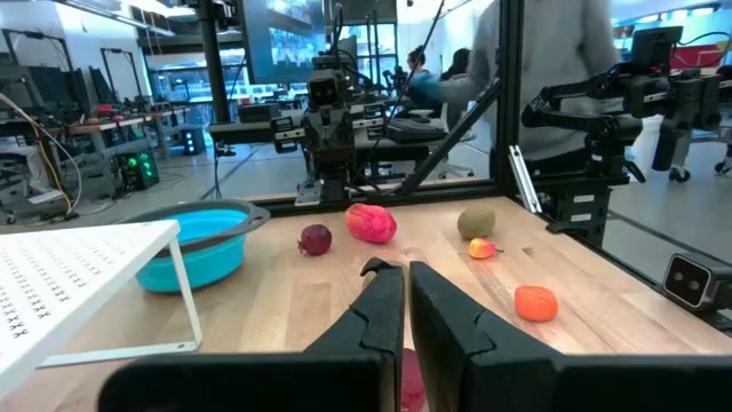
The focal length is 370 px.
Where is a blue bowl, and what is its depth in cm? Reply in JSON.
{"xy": [217, 221], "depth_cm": 58.6}
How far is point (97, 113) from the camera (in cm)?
443.3
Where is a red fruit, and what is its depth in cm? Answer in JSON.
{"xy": [370, 219], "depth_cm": 58.9}
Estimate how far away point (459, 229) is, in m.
0.597
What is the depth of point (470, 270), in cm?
49.5
